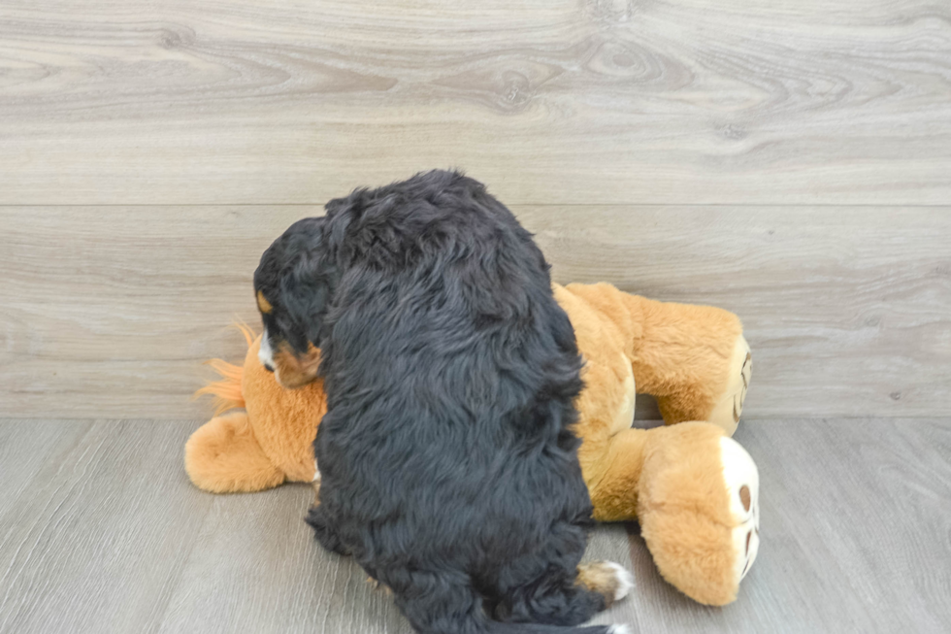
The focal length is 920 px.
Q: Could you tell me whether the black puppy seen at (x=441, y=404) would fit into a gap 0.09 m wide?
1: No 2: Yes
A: 1
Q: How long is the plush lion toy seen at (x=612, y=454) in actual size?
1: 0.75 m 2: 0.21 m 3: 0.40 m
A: 3
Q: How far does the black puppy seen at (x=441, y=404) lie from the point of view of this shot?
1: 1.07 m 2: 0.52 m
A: 2
